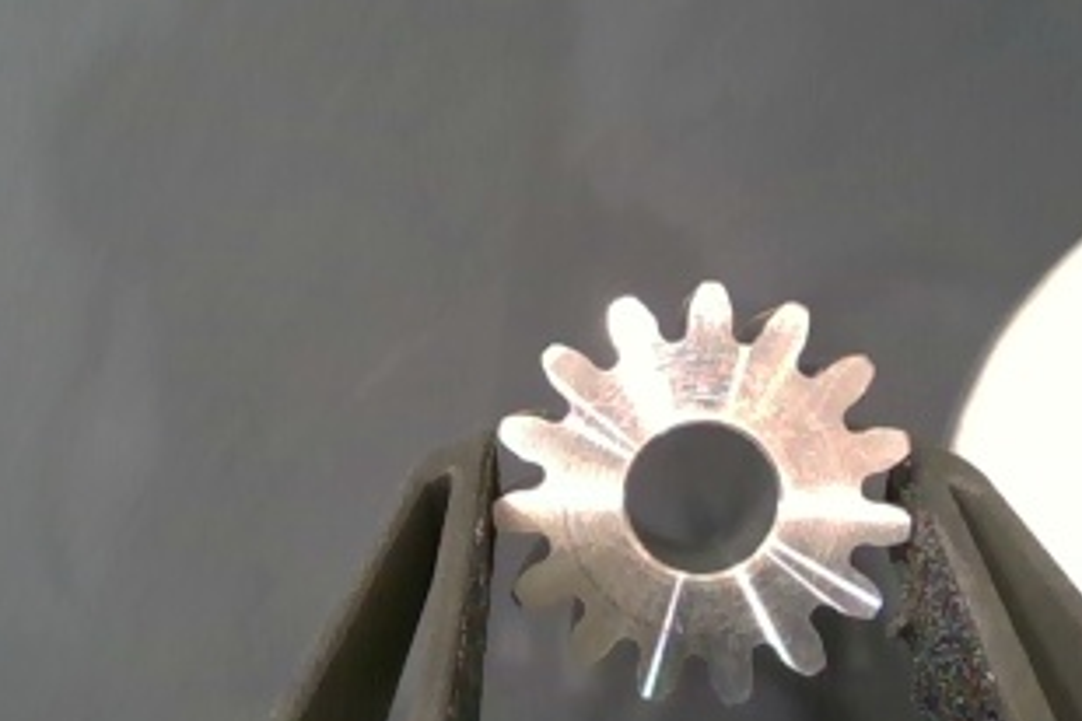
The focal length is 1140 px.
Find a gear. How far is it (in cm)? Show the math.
Position in the image: (702, 379)
Endpoints: (696, 654), (712, 284)
Apparent size = √((712 − 696)² + (654 − 284)²) = 370 px
True size ≈ 3.7 cm
Depth = focal length × true size / apparent size = 1140 × 3.7 / 370 = 11.4 cm
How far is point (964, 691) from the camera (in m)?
0.100
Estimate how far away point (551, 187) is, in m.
0.182
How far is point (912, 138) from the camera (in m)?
0.182
